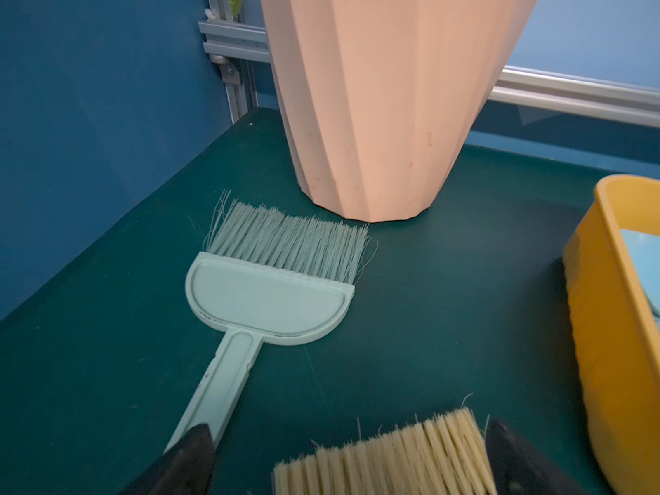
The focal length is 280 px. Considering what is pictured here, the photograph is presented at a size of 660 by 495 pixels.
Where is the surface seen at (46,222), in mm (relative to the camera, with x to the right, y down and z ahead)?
(-202, -16, 216)

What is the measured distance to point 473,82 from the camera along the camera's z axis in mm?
172

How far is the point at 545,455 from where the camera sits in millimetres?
128

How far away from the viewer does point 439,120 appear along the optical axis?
0.600ft

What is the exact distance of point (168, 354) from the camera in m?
0.166

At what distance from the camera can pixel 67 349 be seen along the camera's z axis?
0.169m

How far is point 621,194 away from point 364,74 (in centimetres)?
22.2

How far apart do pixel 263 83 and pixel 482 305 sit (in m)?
0.391

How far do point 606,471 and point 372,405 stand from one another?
11.1 centimetres

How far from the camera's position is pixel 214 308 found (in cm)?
17.7

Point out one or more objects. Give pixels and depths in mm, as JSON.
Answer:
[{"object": "yellow box", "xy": [609, 326], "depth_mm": 134}, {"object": "grey-green brush", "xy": [271, 299], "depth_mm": 181}, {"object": "peach flowerpot", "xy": [378, 107], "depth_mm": 173}]

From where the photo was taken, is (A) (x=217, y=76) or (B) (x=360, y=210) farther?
(A) (x=217, y=76)

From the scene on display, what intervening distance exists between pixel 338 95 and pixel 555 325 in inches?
8.13

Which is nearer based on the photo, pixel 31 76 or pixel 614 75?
pixel 31 76

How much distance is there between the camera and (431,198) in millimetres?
245

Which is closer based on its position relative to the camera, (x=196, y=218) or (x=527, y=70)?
(x=196, y=218)

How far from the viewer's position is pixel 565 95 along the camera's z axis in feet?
1.038

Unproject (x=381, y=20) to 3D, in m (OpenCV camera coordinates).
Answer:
(0.027, -0.107, 0.144)
